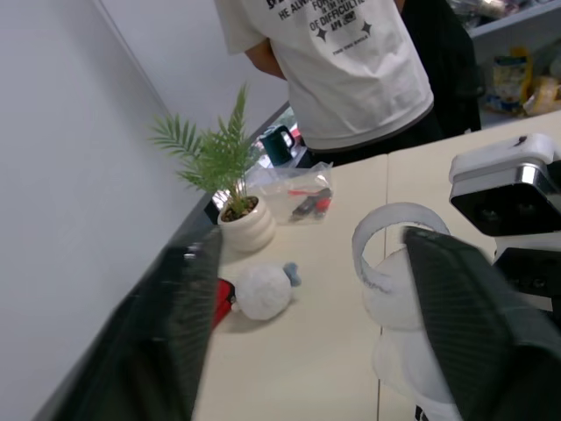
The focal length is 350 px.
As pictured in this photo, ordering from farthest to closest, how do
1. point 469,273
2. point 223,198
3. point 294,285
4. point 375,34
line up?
point 375,34 → point 223,198 → point 294,285 → point 469,273

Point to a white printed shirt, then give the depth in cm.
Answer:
(346, 60), 83.0 cm

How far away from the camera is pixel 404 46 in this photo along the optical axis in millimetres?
858

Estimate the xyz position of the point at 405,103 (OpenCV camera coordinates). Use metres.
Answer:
(0.315, -0.282, 0.879)

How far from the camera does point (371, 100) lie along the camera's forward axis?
86.3 centimetres

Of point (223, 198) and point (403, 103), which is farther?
point (403, 103)

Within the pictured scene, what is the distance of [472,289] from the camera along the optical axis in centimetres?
6.8

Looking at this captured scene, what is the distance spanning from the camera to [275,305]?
0.464m

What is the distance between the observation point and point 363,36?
0.812 meters

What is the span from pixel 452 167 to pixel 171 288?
16.1 centimetres

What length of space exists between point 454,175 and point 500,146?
24 mm

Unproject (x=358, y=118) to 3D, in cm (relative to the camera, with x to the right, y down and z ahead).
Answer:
(19.8, -24.2, 88.5)

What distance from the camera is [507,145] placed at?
15.9cm

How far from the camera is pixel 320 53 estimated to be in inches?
32.65

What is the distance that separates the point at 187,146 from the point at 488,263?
55.3 cm

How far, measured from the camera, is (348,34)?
0.810 m

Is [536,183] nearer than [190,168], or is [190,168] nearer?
[536,183]

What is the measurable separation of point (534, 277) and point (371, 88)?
30.49 inches
